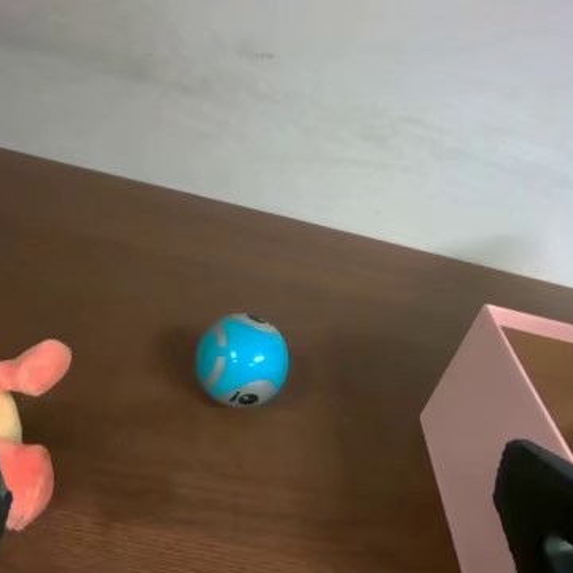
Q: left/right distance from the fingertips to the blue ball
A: Probably 0.008 metres left.
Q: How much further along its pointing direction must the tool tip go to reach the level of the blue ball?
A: 0.193 metres from the fingertips.
